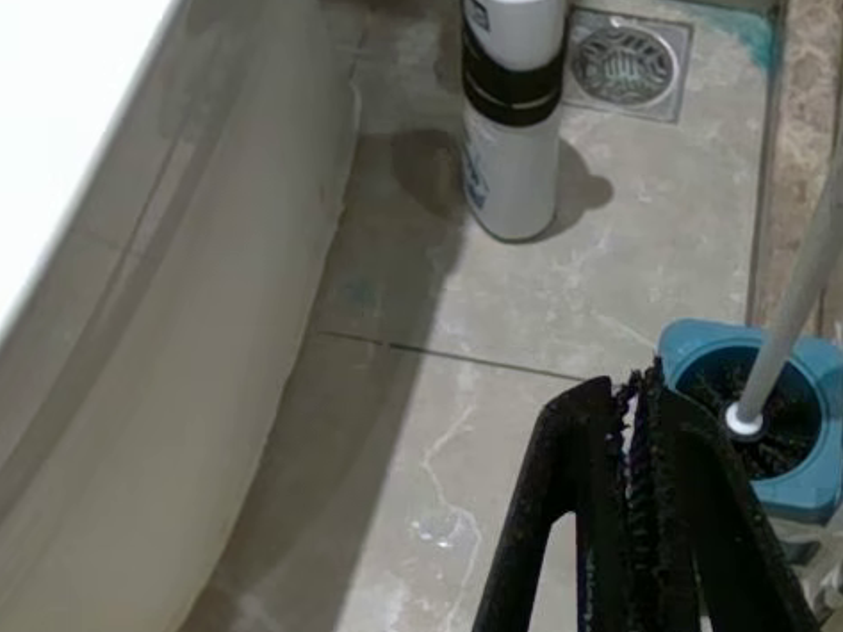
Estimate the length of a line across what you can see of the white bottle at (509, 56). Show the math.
Actual size ≈ 6.1 cm
Edges: (463, 52), (564, 61)
Apparent size = sqrt((564 - 463)^2 + (61 - 52)^2) = 101 px
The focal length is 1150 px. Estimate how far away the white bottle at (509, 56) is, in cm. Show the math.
Depth = focal length * actual size / apparent size = 1150 * 6.1 / 101 = 69.5 cm
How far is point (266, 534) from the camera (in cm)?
75.4
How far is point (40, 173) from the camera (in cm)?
36.7
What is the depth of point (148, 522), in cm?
63.6
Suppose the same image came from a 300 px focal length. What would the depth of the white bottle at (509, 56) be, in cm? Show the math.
Depth = focal length * actual size / apparent size = 300 * 6.1 / 101 = 18.1 cm
